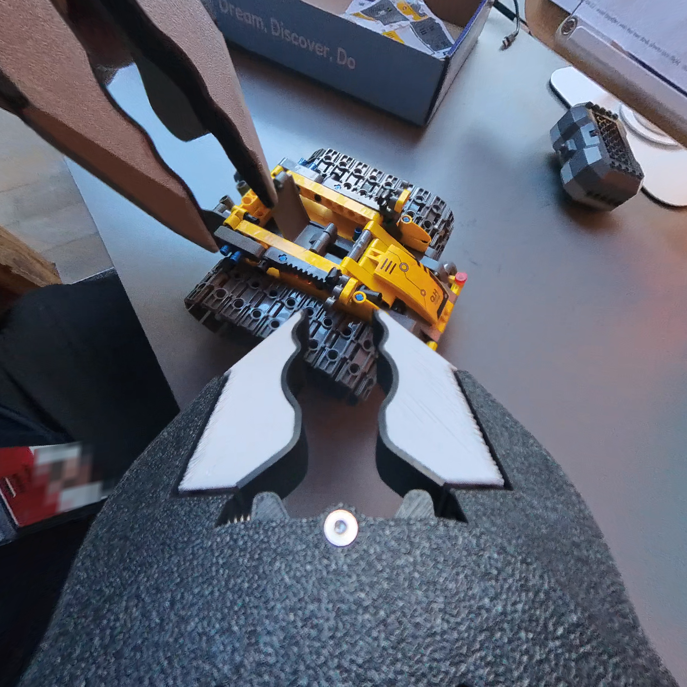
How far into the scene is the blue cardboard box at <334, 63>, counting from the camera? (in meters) 0.283
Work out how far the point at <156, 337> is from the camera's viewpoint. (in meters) 0.199
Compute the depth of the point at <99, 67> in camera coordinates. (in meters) 0.130
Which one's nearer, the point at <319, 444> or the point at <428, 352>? point at <428, 352>
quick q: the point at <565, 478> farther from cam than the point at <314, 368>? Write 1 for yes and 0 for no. 0
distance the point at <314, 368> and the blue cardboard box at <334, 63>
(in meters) 0.317
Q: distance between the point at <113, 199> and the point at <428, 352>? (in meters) 0.283
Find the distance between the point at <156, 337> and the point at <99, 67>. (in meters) 0.140
